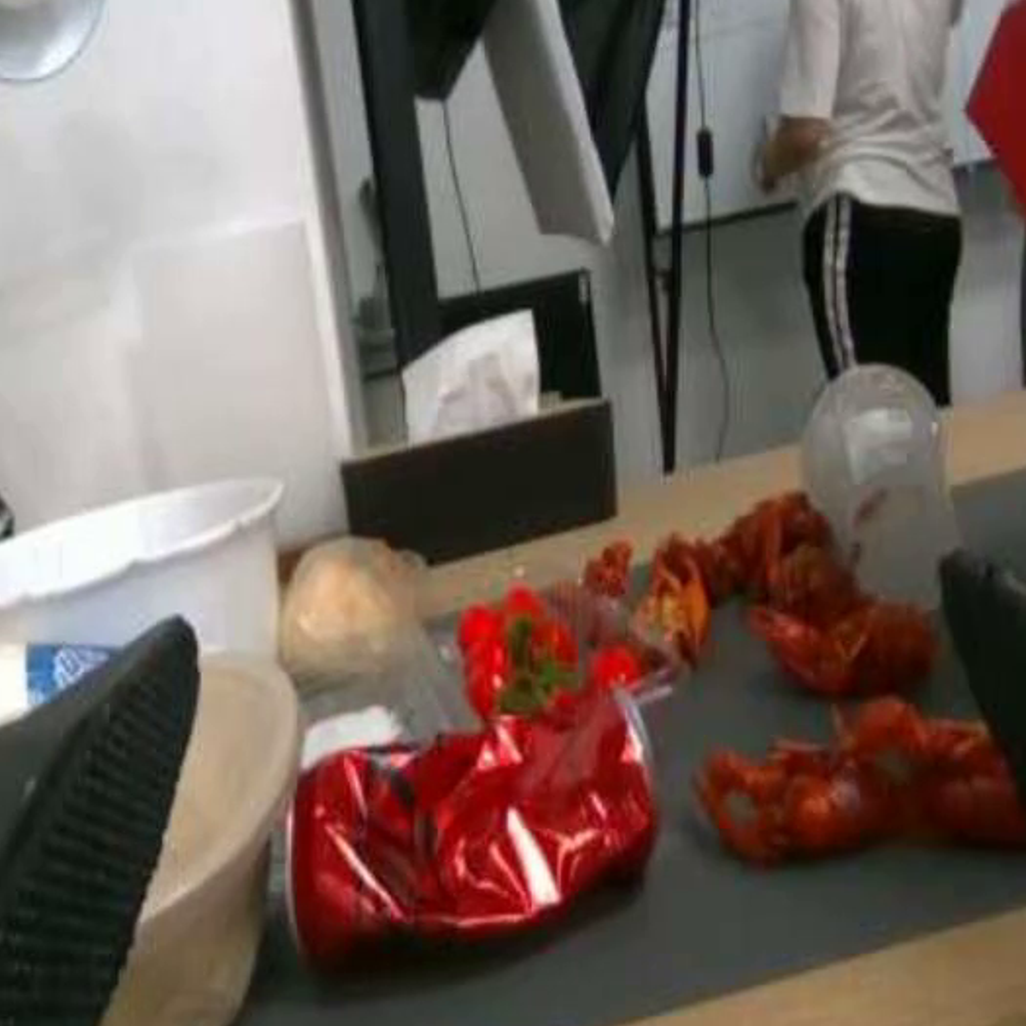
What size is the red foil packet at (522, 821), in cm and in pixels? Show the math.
True span ≈ 12.5 cm
Opposite edges: (289, 874), (651, 792)
Apparent span = √((651 - 289)² + (874 - 792)²) = 371 px
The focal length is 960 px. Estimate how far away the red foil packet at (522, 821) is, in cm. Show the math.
Depth = focal length · true span / apparent span = 960 · 12.5 / 371 = 32.3 cm
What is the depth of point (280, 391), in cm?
81.7
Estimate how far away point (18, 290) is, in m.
0.813
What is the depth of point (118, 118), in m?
0.802
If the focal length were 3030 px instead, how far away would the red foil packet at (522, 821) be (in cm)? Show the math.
Depth = focal length · true span / apparent span = 3030 · 12.5 / 371 = 102.1 cm
